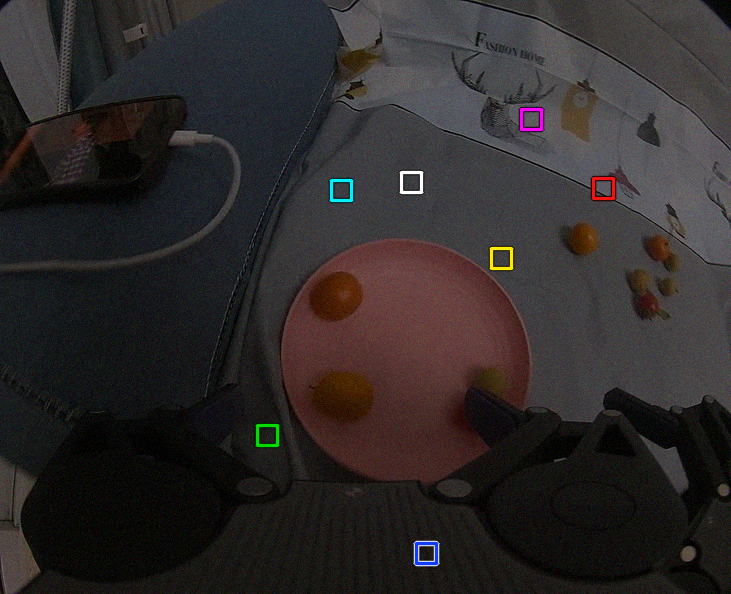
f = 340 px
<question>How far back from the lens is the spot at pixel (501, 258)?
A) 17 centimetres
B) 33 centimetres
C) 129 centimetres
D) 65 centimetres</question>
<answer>B</answer>
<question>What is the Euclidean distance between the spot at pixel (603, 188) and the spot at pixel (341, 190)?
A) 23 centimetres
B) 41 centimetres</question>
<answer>B</answer>
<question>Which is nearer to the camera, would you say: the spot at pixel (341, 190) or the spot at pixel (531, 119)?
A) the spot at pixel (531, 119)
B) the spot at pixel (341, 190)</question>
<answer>B</answer>
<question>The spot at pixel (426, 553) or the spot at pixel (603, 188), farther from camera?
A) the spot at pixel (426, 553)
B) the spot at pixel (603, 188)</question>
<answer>B</answer>
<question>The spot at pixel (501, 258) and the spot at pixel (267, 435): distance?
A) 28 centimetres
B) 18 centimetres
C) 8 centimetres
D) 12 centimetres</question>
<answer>A</answer>
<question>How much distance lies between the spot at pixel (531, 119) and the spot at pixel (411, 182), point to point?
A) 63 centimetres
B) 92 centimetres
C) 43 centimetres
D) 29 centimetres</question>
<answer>D</answer>
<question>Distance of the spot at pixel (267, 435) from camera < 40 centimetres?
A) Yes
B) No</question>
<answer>A</answer>
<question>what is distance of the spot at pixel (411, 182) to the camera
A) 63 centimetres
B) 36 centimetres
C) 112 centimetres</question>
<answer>B</answer>
